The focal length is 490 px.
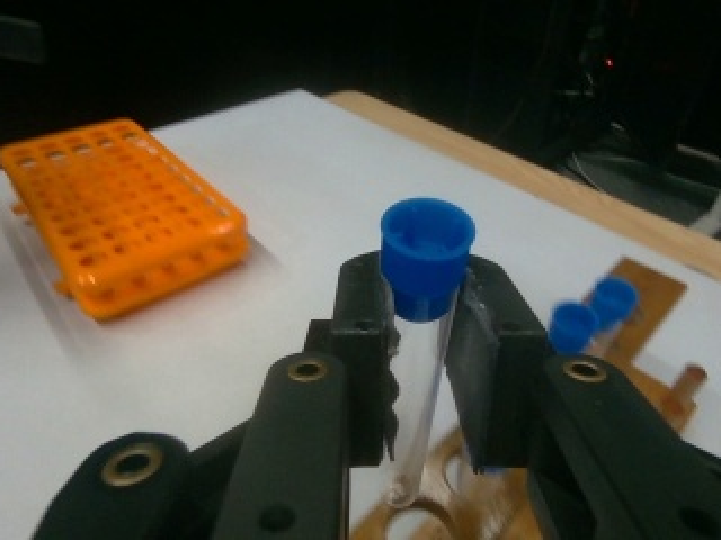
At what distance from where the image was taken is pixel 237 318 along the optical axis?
0.351 metres

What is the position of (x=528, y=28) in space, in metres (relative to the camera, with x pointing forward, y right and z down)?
(1.424, 0.494, -0.712)

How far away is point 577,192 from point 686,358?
256 millimetres

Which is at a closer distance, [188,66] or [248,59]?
[188,66]

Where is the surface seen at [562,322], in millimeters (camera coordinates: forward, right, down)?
(175, 73, 19)

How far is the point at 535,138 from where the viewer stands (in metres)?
1.607

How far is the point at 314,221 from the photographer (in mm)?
447

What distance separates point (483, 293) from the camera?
79mm

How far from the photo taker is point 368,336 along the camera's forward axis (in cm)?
6.7

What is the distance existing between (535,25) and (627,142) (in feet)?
2.862

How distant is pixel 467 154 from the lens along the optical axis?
1.959 feet

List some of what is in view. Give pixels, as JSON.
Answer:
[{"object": "clear tube", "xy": [426, 338]}]

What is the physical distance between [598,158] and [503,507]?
2024 millimetres

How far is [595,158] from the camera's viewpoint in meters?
1.904

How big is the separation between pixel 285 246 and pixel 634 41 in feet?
6.225

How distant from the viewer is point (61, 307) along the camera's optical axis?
357 millimetres

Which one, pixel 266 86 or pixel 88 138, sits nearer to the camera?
pixel 88 138

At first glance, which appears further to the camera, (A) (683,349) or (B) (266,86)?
(B) (266,86)
